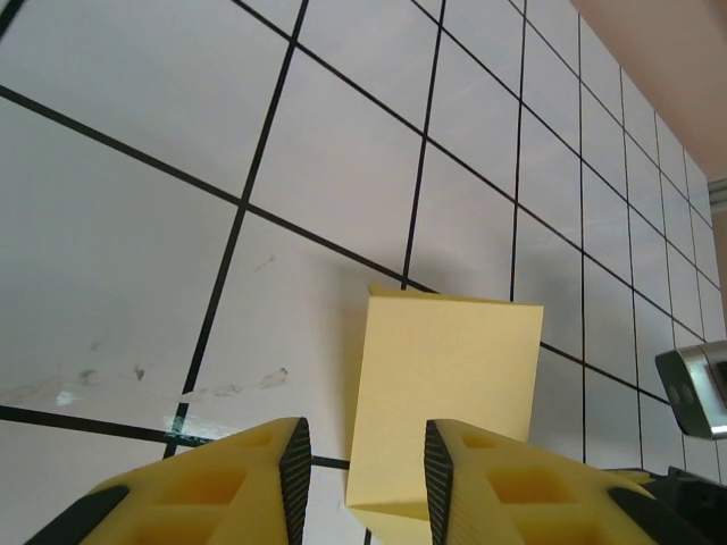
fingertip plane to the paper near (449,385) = 96 mm.
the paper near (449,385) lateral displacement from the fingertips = 39 mm right.
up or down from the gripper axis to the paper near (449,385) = Down.
